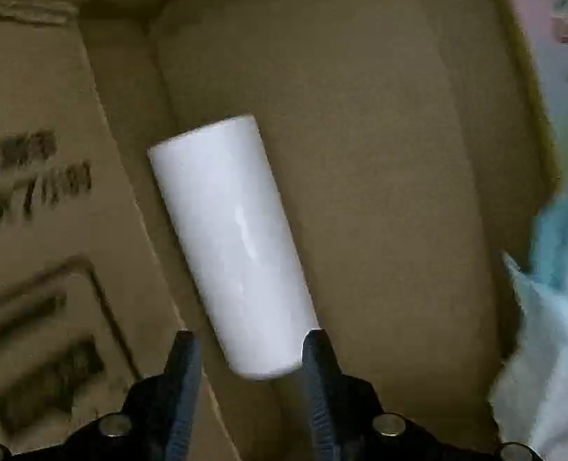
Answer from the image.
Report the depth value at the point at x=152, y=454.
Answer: 8.2 centimetres.
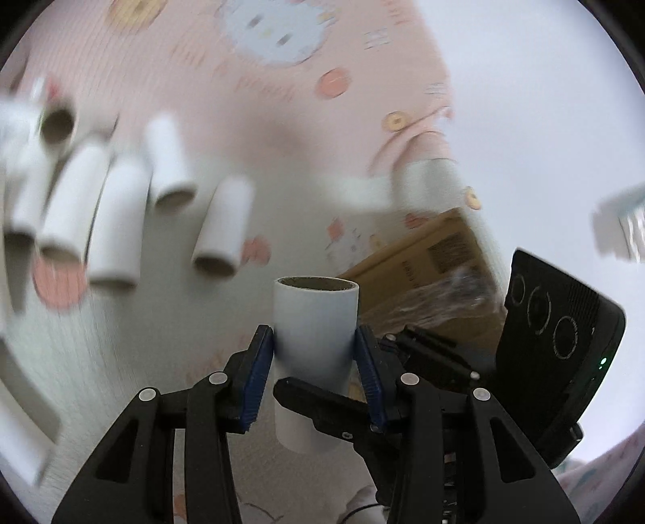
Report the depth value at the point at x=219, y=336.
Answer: 18.7 centimetres.
